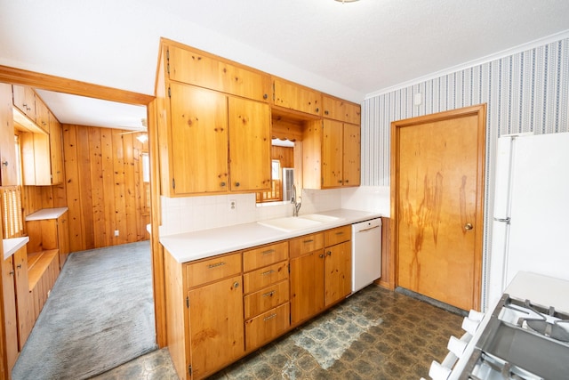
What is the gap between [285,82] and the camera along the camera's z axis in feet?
7.48

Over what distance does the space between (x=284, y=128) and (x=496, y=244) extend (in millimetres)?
2130

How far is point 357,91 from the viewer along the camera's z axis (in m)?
2.91

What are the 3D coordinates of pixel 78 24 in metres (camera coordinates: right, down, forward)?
(-1.23, -0.99, 1.36)

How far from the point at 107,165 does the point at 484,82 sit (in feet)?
20.1

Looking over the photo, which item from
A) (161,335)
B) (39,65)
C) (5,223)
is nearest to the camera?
(39,65)

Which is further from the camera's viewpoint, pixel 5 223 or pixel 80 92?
pixel 5 223

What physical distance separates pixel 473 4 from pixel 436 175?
5.16 feet

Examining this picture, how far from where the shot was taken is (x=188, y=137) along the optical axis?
171 centimetres

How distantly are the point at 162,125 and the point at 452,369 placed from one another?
205 centimetres

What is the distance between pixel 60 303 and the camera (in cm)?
264

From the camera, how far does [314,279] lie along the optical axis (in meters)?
2.22

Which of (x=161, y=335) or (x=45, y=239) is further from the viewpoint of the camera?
(x=45, y=239)

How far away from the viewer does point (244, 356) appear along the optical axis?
1.82m

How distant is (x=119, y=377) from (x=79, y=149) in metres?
4.47

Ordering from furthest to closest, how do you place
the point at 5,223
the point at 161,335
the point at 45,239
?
1. the point at 45,239
2. the point at 5,223
3. the point at 161,335

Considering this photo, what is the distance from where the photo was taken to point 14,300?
5.89 ft

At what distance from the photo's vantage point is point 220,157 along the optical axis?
1866mm

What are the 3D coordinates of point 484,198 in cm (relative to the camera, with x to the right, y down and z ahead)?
(191, 8, 218)

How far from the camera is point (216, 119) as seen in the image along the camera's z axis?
1831 mm

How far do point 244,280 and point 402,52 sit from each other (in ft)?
7.67

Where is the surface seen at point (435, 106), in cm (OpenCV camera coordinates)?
(163, -90, 247)

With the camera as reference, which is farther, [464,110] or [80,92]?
[464,110]
